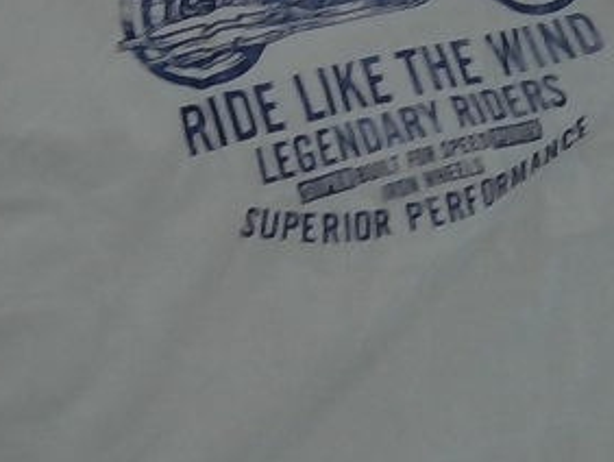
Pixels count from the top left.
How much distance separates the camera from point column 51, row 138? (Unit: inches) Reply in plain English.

Roughly 12.4 inches from the viewpoint.

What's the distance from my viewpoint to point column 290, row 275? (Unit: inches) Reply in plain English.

It's roughly 13.1 inches from the lens.

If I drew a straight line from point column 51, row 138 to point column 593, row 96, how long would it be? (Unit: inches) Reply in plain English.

approx 7.5 inches

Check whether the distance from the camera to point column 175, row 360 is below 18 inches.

yes

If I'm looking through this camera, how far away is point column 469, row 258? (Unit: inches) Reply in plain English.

13.8 inches from the camera.

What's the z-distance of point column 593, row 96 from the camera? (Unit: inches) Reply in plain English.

Somewhere near 14.4 inches.

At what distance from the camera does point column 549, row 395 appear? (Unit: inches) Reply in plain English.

Point column 549, row 395 sits about 14.2 inches away.

